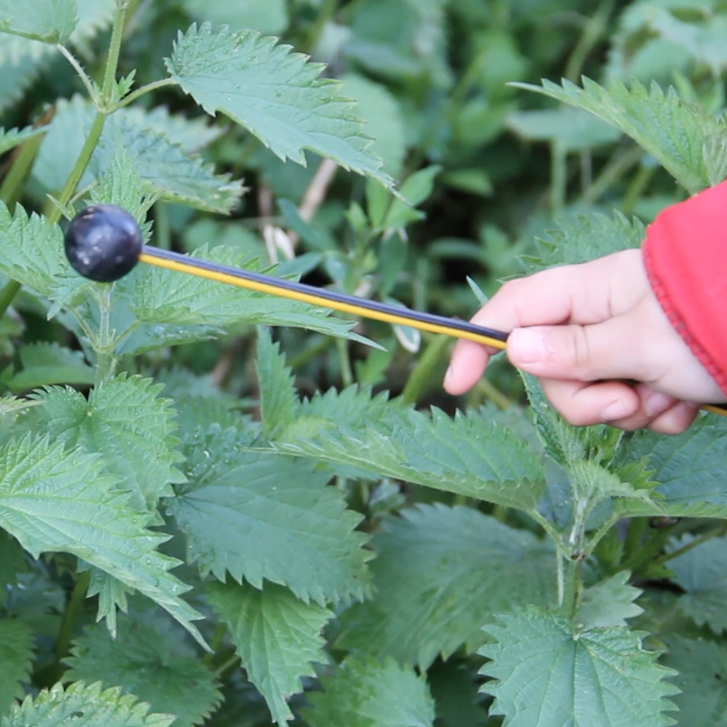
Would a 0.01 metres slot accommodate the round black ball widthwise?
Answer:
No.
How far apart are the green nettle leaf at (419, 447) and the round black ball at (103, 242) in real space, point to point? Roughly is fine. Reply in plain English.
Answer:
A straight line from the green nettle leaf at (419, 447) to the round black ball at (103, 242) would be 0.17 metres long.
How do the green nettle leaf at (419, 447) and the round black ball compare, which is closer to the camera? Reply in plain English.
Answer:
Of the green nettle leaf at (419, 447) and the round black ball, the one in front from the camera's view is the round black ball.
